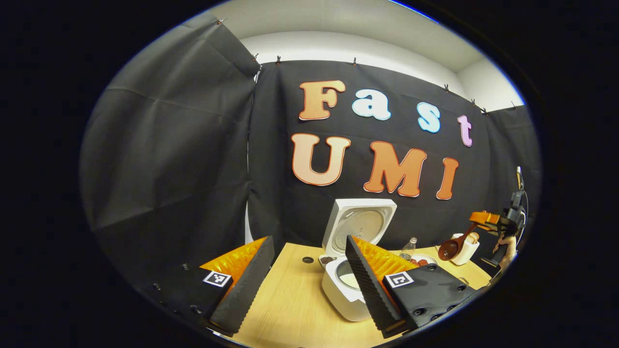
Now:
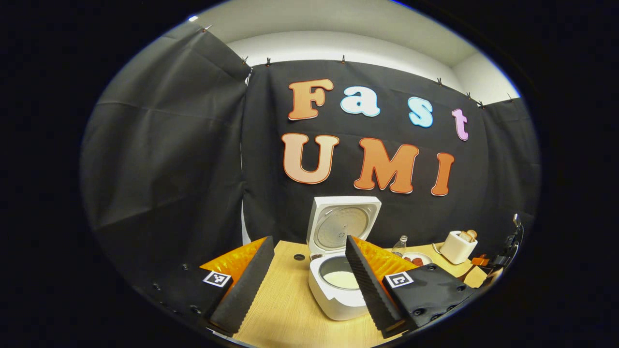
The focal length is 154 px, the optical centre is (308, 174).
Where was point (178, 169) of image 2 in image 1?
[183, 167]
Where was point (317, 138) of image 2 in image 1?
[328, 139]
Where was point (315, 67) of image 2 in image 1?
[326, 68]
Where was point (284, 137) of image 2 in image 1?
[294, 137]
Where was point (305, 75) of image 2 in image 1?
[316, 75]
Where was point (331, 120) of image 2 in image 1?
[342, 121]
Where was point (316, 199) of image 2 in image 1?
[337, 201]
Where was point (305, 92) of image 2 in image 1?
[317, 92]
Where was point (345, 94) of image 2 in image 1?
[357, 97]
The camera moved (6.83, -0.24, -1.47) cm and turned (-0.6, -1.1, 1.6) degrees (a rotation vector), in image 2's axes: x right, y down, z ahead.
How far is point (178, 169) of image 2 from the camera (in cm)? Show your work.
In image 1: (183, 167)
Lens distortion: too large to triangulate
Depth ≈ 44.6 cm
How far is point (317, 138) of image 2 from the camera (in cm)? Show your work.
In image 1: (328, 139)
Lens distortion: small
Corrected for the turn = (328, 139) rotated by (0.6, 1.1, -1.6) degrees = (330, 137)
Disparity in x = 330 − 317 = 13 px
Pixels from centre = 330 − 308 = 22 px
Depth = (focal length × move right − pixels from centre × move ahead) / disparity = (154 × 6.83 − 22 × (-1.47)) / 13 = (1051.82 − (-32.34)) / 13 = 1084.16 / 13 = 83.4 cm
